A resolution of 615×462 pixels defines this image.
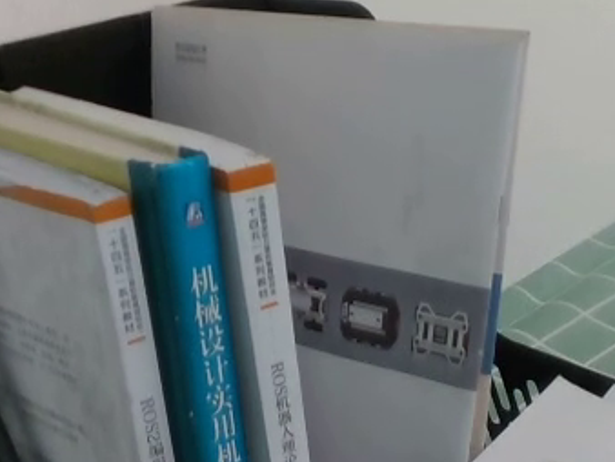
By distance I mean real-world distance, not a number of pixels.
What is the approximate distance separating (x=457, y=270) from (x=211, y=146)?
118 mm

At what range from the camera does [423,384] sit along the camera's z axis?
459 millimetres

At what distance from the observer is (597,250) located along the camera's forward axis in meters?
0.844

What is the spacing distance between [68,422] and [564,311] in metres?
0.439

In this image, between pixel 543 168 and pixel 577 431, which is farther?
pixel 543 168

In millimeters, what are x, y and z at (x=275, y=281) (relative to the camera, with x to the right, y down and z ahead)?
(-11, 17, 380)

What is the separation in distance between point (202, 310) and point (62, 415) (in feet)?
0.289

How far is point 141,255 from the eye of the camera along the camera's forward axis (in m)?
0.371

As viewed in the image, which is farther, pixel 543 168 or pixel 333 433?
pixel 543 168

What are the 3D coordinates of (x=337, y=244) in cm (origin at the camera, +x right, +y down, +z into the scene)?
(1.3, 0.6, 47.8)

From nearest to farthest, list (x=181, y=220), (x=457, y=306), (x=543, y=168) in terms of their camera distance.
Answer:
1. (x=181, y=220)
2. (x=457, y=306)
3. (x=543, y=168)

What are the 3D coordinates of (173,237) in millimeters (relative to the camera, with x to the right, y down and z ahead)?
(-42, 2, 359)

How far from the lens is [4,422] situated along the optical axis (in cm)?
47.0

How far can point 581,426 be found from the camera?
18.54 inches

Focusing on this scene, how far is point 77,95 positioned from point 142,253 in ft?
0.681

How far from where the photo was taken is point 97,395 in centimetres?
39.4

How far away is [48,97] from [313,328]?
0.147 m

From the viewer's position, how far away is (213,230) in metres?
0.367

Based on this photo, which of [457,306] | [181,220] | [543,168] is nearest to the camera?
[181,220]

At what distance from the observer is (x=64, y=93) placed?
55.2 centimetres

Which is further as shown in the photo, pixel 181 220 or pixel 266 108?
pixel 266 108

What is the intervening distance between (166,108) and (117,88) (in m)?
0.032

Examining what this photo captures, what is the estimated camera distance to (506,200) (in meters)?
0.432
